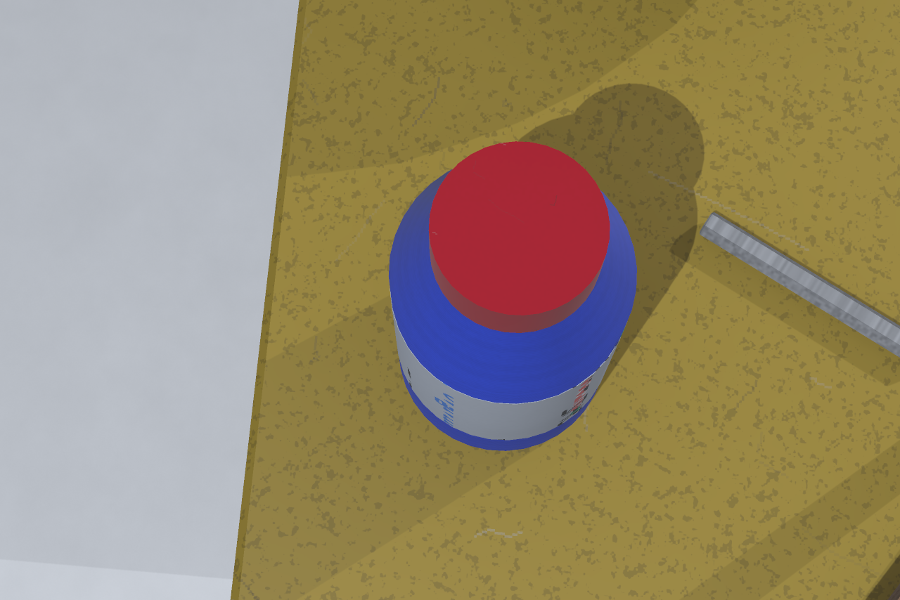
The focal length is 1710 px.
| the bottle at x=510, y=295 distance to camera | 28.0 cm |
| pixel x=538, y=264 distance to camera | 28.1 cm |
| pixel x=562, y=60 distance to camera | 39.0 cm |
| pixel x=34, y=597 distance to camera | 116.1 cm |
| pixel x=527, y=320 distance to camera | 28.3 cm |
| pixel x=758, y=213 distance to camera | 38.2 cm |
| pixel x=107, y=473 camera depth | 118.2 cm |
